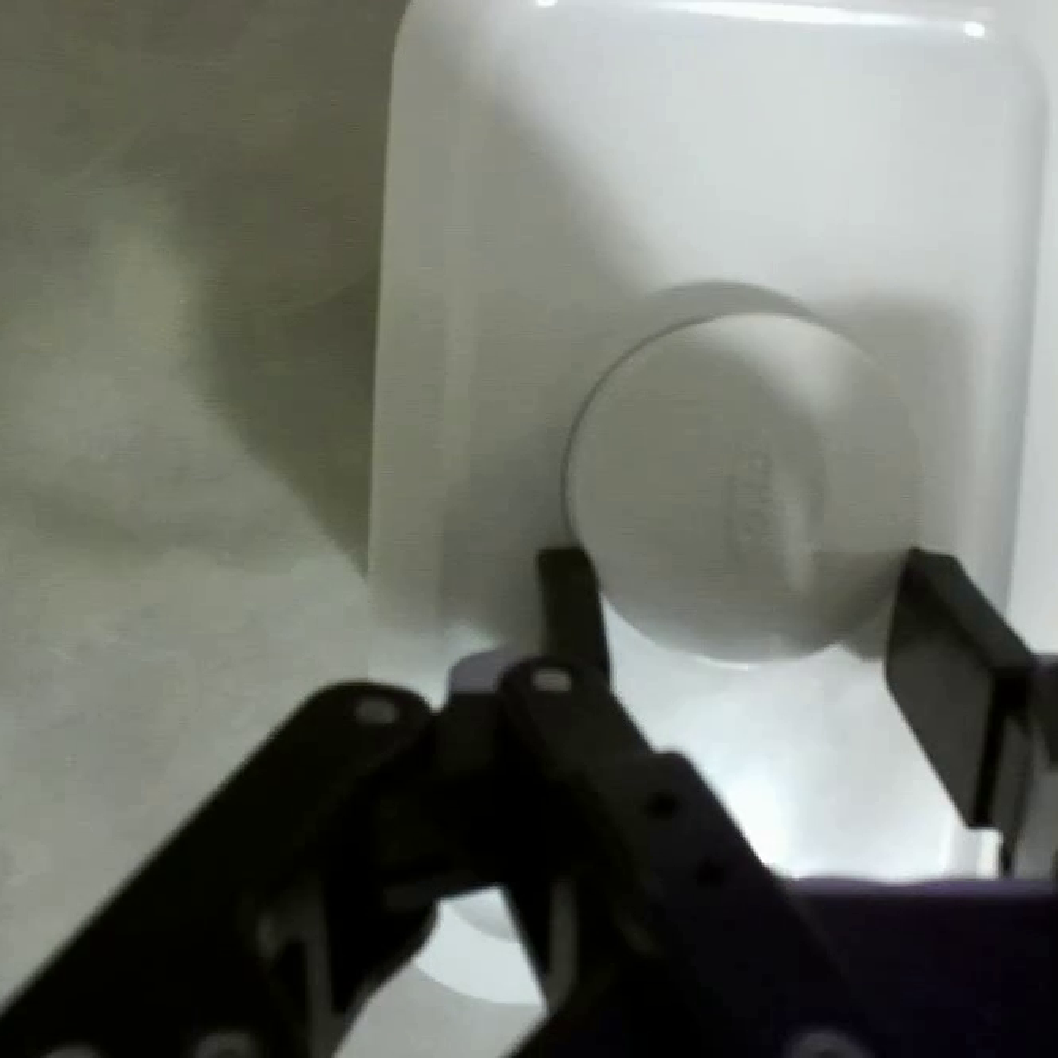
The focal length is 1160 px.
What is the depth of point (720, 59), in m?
0.163
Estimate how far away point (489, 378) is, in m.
0.166
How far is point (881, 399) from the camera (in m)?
0.163
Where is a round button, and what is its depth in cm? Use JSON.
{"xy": [712, 459], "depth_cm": 16.2}
